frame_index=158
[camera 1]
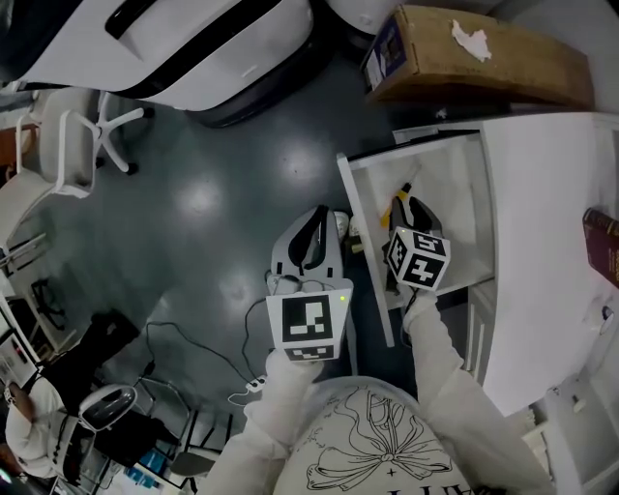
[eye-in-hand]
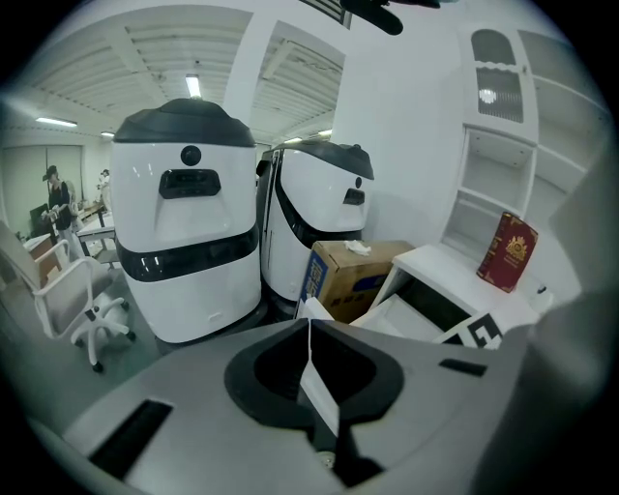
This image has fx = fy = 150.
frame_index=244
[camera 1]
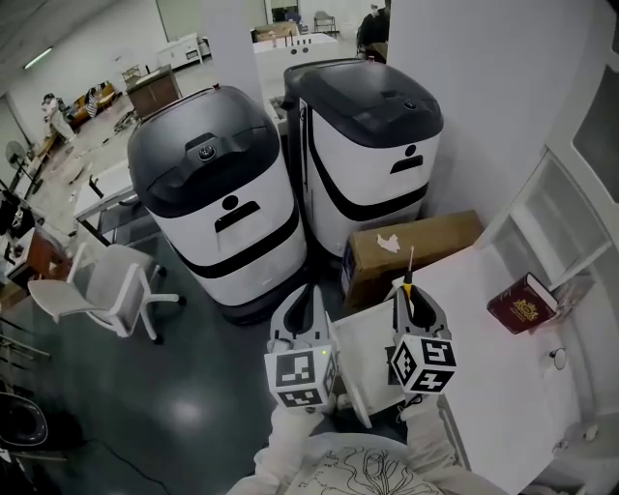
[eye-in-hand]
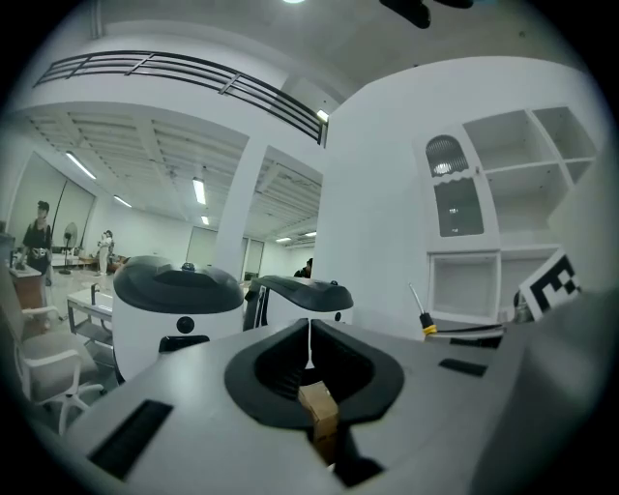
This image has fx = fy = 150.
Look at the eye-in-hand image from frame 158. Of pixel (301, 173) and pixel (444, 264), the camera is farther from pixel (301, 173).
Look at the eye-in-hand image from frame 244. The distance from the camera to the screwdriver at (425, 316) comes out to 15.9 cm.
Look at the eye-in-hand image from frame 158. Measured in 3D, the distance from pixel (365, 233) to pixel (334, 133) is 103.7 cm.
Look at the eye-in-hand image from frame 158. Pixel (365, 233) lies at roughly 109.3 cm from the camera.
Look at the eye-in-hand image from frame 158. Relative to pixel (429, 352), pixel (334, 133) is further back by 117.4 cm.
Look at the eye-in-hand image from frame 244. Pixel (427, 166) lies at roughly 56.6 cm from the camera.
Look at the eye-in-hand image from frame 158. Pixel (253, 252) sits 60.5 cm from the camera.
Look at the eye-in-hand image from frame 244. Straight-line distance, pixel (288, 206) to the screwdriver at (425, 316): 361.2 cm.
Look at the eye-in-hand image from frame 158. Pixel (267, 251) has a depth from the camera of 86.1 cm.
